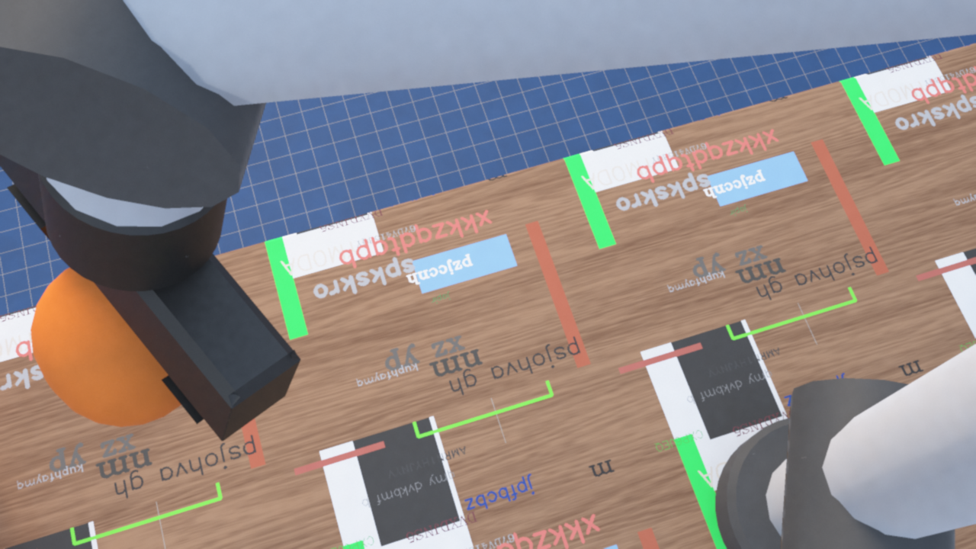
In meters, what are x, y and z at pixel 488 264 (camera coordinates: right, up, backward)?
(0.000, 0.006, -0.611)

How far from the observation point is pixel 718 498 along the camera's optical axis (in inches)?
21.59

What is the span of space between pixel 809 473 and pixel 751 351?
15.4cm

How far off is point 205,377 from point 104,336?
0.287ft

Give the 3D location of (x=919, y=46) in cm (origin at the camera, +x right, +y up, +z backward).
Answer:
(70.1, 36.9, -156.1)

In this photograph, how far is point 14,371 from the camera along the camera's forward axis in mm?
581

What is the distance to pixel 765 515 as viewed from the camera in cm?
52.3

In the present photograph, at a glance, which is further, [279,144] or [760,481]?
[279,144]

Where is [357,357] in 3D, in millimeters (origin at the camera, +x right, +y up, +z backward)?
(-79, -51, -587)

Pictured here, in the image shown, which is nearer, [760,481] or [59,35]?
[59,35]

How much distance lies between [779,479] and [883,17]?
41.2cm

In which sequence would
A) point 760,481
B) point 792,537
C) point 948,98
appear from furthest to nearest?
point 948,98, point 760,481, point 792,537

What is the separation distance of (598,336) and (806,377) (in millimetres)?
128

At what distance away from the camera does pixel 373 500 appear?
1.826 feet

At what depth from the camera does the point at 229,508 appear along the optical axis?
0.55 metres

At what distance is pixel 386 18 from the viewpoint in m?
0.17

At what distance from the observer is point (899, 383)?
0.44 metres

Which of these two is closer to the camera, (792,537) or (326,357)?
(792,537)

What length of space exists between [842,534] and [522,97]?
3.818 ft

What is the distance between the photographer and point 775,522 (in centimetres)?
51.7

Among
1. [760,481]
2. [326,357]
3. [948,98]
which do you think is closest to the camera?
[760,481]

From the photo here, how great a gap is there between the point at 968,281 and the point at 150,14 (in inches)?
21.96

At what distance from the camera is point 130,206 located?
28.7 cm
